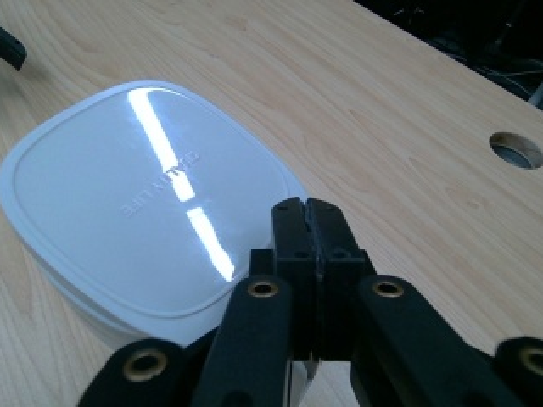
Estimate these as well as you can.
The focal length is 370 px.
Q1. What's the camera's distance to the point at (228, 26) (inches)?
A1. About 16.7 inches.

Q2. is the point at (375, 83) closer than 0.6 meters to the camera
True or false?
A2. True.

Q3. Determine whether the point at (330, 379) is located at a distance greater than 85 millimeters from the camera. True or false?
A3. True.

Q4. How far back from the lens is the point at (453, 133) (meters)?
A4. About 0.340 meters.

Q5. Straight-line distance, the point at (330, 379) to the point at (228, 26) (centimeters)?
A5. About 38.5 centimeters.

